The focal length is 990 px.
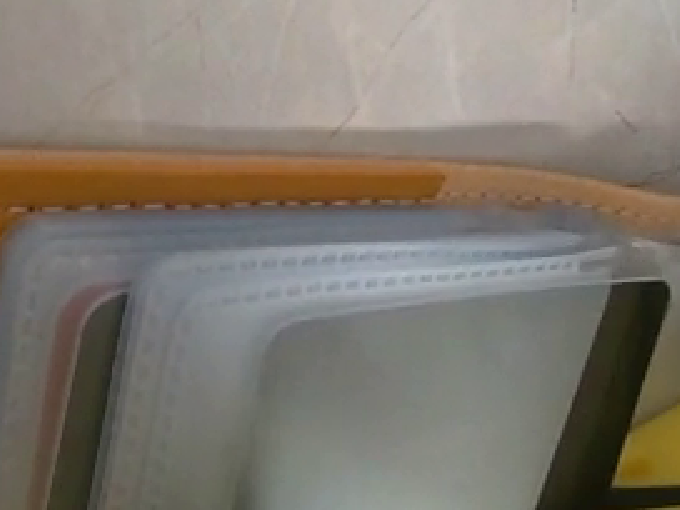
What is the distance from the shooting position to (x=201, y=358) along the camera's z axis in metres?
0.076

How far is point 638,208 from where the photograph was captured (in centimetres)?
12.1

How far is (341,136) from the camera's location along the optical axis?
0.091 meters

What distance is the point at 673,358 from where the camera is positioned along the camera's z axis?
13.4cm

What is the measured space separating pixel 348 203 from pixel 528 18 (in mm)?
28

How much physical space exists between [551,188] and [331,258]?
3.8 cm

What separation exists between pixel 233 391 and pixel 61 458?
0.015 meters

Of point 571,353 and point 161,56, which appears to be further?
point 571,353

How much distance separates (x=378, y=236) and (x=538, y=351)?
0.025m

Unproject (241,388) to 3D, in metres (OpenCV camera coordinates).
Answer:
(-0.008, 0.011, 0.079)

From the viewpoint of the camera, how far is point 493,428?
105 millimetres

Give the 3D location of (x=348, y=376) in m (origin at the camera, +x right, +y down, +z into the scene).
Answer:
(0.001, 0.011, 0.088)

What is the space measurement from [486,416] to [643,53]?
48 millimetres

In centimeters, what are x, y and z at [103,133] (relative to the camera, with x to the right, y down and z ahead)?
(-1.8, -0.9, 7.4)

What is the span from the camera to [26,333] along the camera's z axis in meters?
0.069

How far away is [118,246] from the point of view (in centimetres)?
7.2

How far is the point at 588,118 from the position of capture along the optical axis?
118 mm

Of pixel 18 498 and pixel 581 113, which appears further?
pixel 581 113

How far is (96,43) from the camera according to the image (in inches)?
2.76

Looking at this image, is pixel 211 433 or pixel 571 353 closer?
pixel 211 433
